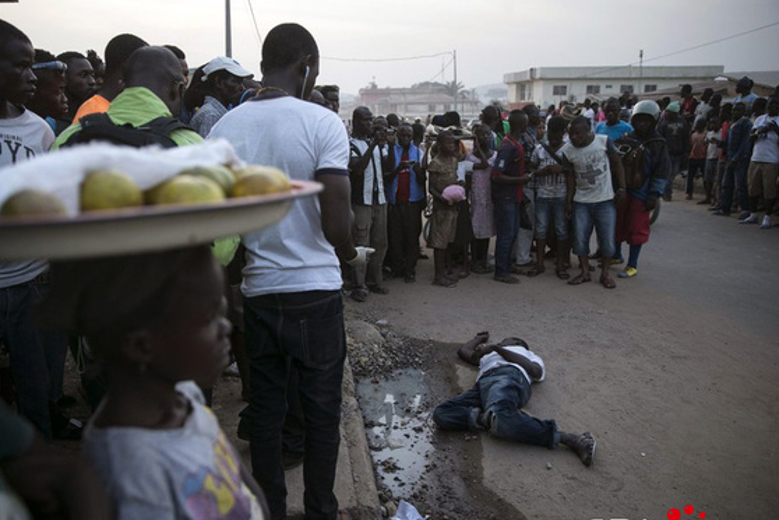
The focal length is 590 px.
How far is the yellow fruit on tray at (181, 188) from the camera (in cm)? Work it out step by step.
Endpoints: (147, 192), (224, 190)
Physical size: about 12.0 cm
Size in the image = sqrt((224 - 147)^2 + (192 - 190)^2) = 77 px
Depth = focal length * physical size / size in the image = 590 * 12.0 / 77 = 91.9 cm
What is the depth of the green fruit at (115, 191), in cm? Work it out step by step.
Endpoints: (80, 195), (142, 191)
Physical size: about 9.2 cm
Size in the image = sqrt((142 - 80)^2 + (195 - 191)^2) = 62 px
Depth = focal length * physical size / size in the image = 590 * 9.2 / 62 = 87.5 cm
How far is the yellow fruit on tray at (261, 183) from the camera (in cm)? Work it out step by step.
Endpoints: (231, 189), (292, 185)
Physical size: about 10.9 cm
Size in the image = sqrt((292 - 231)^2 + (189 - 185)^2) = 61 px
Depth = focal length * physical size / size in the image = 590 * 10.9 / 61 = 105.4 cm
